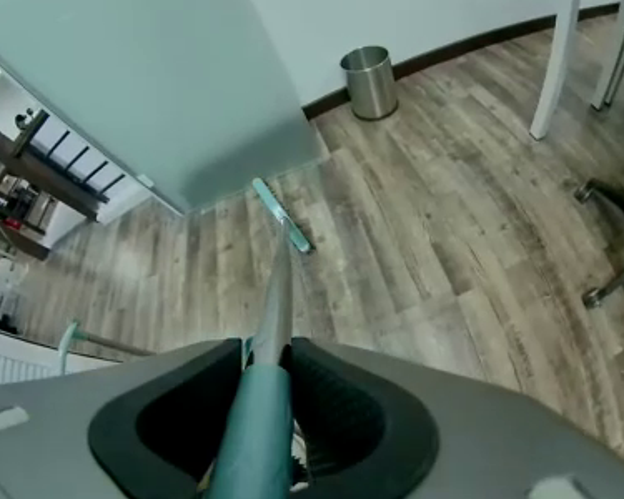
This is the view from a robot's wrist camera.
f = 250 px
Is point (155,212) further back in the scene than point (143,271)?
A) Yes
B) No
A)
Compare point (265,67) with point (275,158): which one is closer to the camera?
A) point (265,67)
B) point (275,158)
A)
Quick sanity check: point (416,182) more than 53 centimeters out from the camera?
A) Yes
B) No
A)
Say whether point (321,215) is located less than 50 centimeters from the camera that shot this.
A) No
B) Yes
A)
